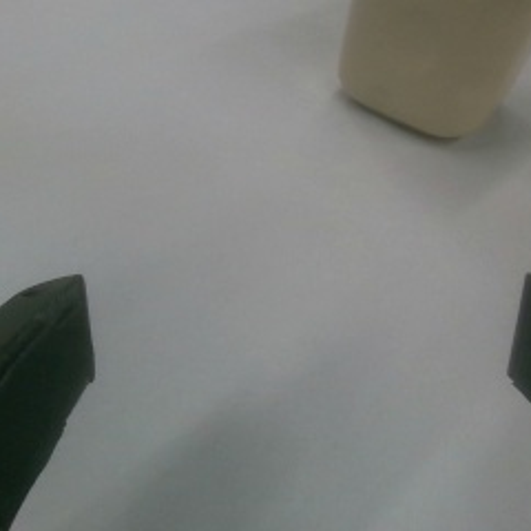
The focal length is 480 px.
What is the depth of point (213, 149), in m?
0.23
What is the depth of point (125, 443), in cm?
13.9
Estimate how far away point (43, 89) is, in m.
0.25
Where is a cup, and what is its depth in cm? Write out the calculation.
Pixel: (439, 56)
Opposite edges: (339, 69), (518, 69)
Span in pixels = 518 - 339 = 179 px
Actual span ≈ 8.3 cm
Distance from the camera = focal length · actual span / span in pixels = 480 · 8.3 / 179 = 22.3 cm
